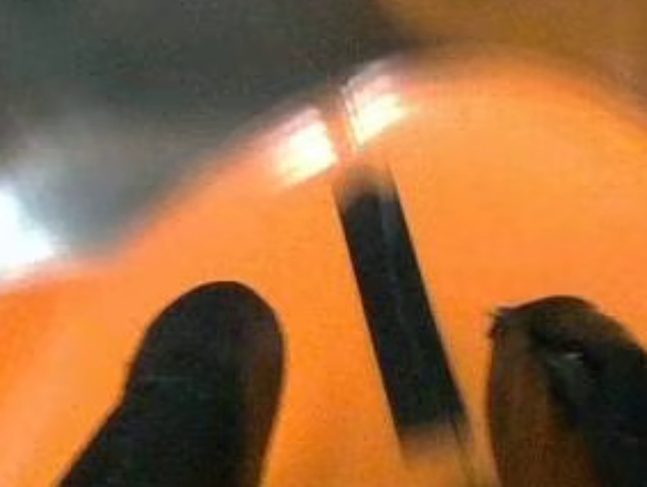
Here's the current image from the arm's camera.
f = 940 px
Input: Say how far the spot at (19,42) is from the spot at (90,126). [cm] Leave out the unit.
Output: 3.8
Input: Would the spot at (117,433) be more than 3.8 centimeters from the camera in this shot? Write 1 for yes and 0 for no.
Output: 1
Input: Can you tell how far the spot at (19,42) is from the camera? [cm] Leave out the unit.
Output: 30.4
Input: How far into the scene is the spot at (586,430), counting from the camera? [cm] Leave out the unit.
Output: 7.4
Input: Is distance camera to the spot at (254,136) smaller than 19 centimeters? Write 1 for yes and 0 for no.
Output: 0
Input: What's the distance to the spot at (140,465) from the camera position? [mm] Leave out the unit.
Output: 69
